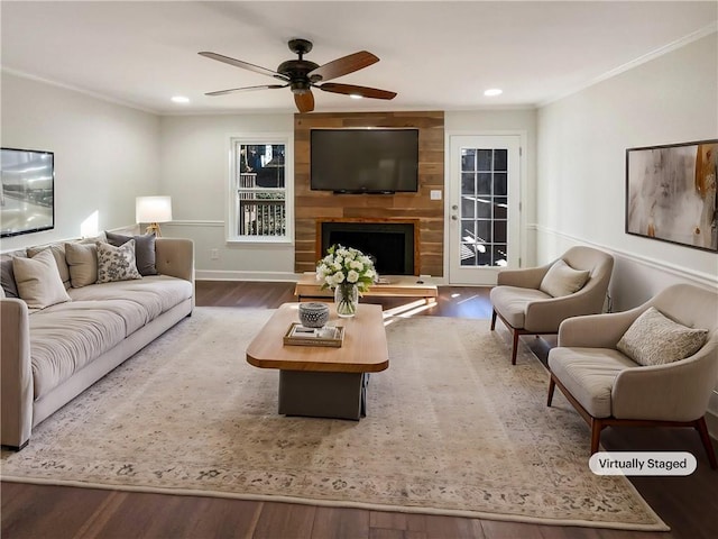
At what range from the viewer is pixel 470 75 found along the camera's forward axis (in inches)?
185

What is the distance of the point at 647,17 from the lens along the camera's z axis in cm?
301

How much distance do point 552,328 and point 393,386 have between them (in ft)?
4.36

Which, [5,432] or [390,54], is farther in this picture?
[390,54]

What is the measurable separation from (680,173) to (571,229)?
2.11 meters

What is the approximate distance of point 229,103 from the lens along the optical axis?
6426mm

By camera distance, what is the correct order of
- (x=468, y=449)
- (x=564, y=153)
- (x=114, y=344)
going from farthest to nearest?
1. (x=564, y=153)
2. (x=114, y=344)
3. (x=468, y=449)

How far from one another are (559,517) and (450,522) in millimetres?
445

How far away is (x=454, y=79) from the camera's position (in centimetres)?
485

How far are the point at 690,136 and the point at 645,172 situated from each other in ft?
1.84

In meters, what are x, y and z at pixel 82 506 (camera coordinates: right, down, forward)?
(-1.14, 0.98, 2.16)

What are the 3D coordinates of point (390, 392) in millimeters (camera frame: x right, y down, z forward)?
(207, 794, 3398)

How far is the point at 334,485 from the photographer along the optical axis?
91.1 inches

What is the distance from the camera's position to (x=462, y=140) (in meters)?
6.73

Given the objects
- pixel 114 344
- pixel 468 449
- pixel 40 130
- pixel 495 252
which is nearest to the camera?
pixel 468 449

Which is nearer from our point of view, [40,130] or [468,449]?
[468,449]

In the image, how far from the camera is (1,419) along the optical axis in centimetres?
260

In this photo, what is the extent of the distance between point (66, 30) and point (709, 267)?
13.8 feet

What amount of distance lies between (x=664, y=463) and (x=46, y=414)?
10.5ft

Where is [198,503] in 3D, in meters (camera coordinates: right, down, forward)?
(-0.67, 0.97, 2.19)

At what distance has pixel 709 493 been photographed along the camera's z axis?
7.54 feet

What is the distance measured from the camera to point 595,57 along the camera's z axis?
157 inches
